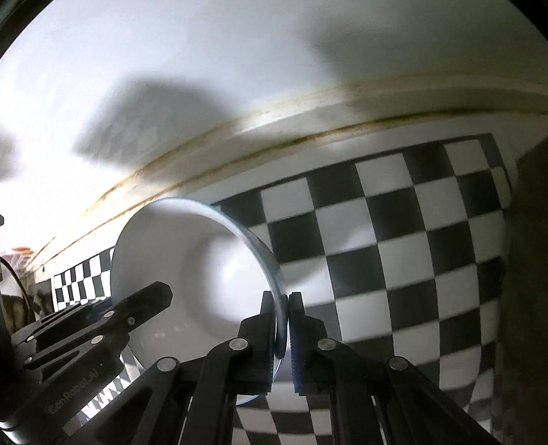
(1) Which is closest to the camera between the spot at 346,59 and the spot at 426,140? Answer in a sentence.
Solution: Between the spot at 346,59 and the spot at 426,140, the lens is nearest to the spot at 346,59.
(2) How far off is the spot at 219,53 from whoever took this picture? Tell me briefly.
Solution: The spot at 219,53 is at a depth of 9.9 centimeters.
(3) Verify: the spot at 350,112 has smaller depth from the camera than the spot at 308,145. Reply YES or NO.
Solution: YES
(4) In terms of depth, which comes first from the camera: the spot at 266,222 or the spot at 248,114? Answer in a sentence.
Solution: Between the spot at 266,222 and the spot at 248,114, the lens is nearest to the spot at 248,114.
(5) The spot at 308,145 and the spot at 219,53: distance? Answer in a sentence.
Solution: The straight-line distance between the spot at 308,145 and the spot at 219,53 is 11.1 centimeters.
